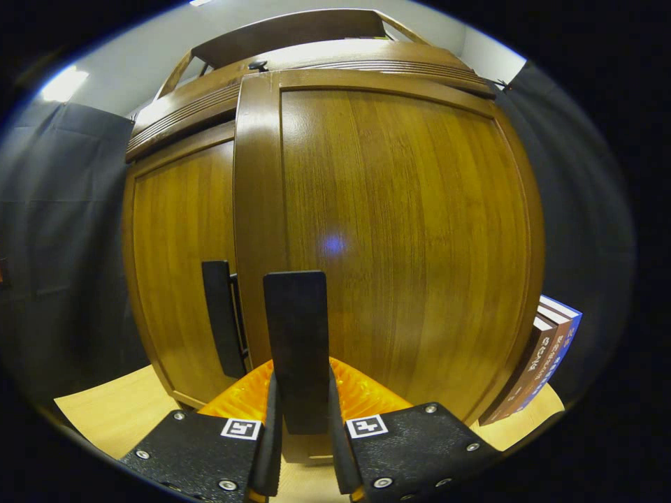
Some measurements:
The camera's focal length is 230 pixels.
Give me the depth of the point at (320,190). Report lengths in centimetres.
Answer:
16.0 cm
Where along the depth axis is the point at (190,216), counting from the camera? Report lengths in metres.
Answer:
0.229 m
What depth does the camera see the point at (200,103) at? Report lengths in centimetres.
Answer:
20.7 cm
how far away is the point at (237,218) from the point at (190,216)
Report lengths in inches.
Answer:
5.3 in
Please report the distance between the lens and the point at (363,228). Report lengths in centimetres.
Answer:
16.1 cm
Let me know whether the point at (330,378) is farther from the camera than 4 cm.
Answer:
Yes
